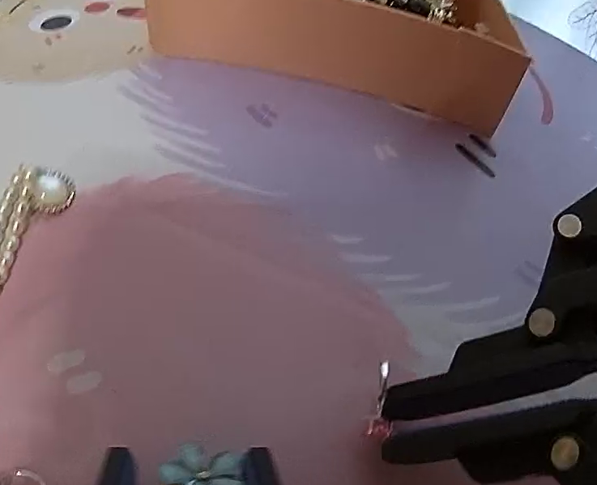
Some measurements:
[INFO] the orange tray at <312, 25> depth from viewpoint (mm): 207
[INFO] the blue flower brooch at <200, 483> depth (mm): 110
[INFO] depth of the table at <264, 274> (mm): 160
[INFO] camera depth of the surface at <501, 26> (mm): 228
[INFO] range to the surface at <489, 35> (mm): 244
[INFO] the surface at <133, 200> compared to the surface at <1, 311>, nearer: surface at <1, 311>
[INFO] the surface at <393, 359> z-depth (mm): 151
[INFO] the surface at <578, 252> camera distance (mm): 117
